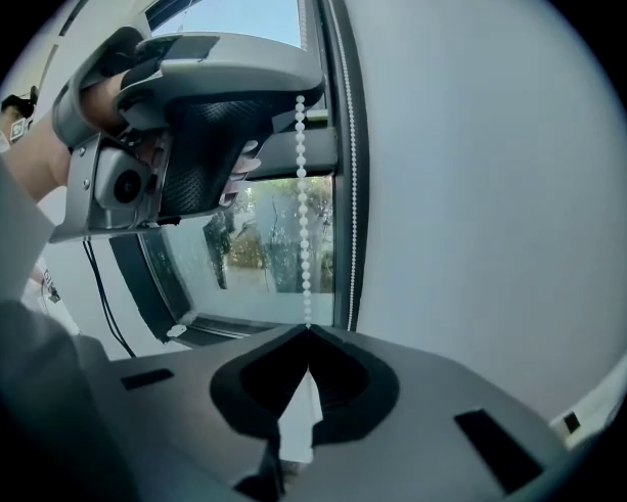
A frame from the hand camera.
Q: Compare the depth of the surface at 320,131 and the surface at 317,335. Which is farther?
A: the surface at 320,131
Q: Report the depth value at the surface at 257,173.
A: about 9.8 inches
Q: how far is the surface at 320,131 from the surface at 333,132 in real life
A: about 0.8 inches
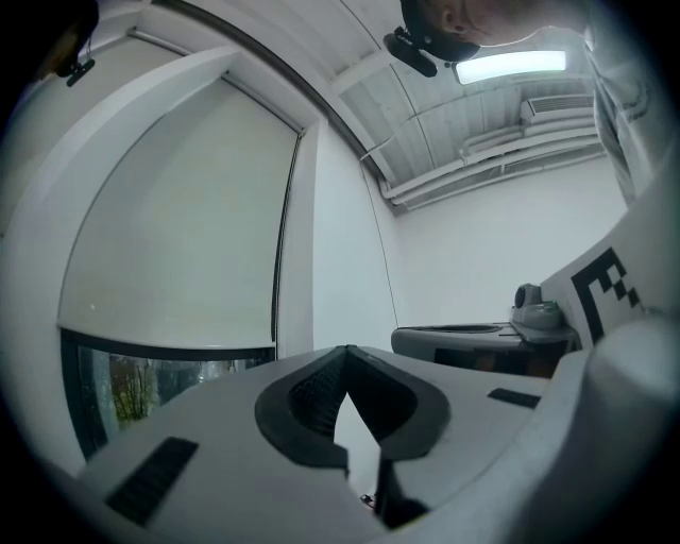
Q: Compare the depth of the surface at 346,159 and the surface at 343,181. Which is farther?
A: the surface at 346,159
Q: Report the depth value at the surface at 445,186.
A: about 62.6 inches
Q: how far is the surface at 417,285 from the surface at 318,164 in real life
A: about 58.7 inches
